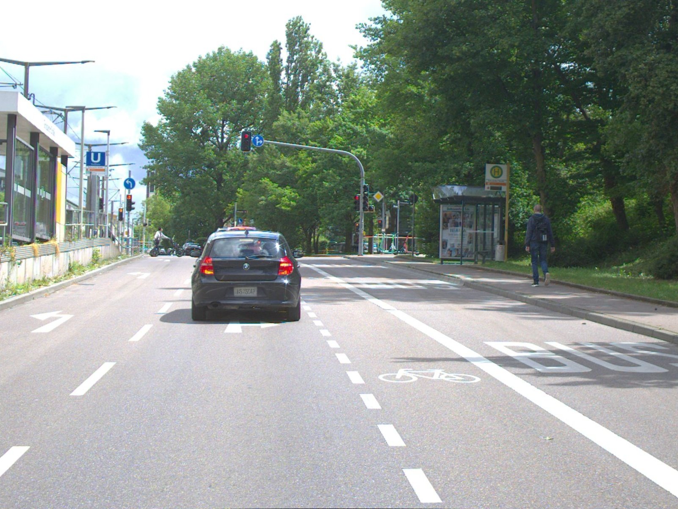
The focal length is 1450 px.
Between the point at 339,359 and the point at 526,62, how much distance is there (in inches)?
1540

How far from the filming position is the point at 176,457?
9.52 m

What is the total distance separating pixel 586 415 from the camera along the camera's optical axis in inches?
466

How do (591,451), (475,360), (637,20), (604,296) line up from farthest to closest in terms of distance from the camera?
1. (637,20)
2. (604,296)
3. (475,360)
4. (591,451)

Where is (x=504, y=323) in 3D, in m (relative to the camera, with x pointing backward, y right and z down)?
(-23.20, 2.63, 1.08)

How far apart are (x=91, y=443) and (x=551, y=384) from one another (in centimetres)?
557

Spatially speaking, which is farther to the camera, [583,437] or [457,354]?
[457,354]

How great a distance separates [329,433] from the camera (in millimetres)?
10702

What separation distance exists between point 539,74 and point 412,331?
2746 centimetres

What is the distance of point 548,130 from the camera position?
4648 centimetres

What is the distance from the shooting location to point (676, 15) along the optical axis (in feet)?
113

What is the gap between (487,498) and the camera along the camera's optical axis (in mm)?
8225

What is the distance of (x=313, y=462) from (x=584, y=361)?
7890 millimetres

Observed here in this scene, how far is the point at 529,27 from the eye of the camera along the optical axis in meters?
44.7

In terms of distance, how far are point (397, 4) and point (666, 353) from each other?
4695cm

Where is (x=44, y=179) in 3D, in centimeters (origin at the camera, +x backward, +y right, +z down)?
(-3333, -678, -172)

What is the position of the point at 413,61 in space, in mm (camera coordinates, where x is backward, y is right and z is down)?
(-47051, 2418, -6220)

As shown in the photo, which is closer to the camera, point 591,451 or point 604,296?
point 591,451

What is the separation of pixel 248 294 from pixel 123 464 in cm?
1243

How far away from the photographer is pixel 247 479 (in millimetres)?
8832

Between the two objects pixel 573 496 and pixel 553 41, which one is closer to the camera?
pixel 573 496

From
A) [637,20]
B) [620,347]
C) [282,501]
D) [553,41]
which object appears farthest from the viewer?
[553,41]

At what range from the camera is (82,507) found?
7.79 meters
